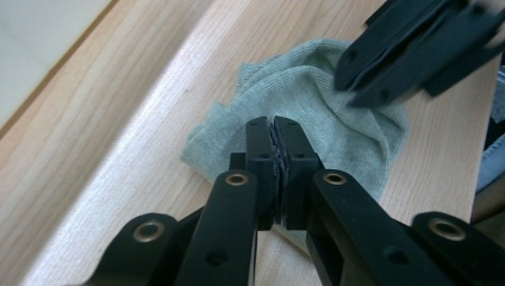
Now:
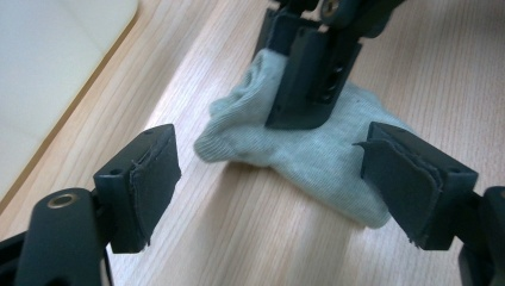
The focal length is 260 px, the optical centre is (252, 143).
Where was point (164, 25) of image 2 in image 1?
out of view
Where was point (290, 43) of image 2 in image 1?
moved
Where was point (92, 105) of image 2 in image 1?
[104, 41]
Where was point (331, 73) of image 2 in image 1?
moved
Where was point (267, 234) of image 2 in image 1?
hidden
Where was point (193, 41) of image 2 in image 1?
out of view
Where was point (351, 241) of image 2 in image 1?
hidden
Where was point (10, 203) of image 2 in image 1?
[7, 133]
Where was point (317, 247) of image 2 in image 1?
hidden
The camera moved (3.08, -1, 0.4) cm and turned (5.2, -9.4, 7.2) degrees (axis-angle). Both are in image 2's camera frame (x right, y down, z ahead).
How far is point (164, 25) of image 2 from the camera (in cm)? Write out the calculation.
In image 1: out of view, so can't triangulate
Depth by eye ≈ 16.2 cm
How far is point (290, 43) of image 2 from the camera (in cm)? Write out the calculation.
In image 1: it moved, so can't triangulate
Depth by eye ≈ 9.4 cm
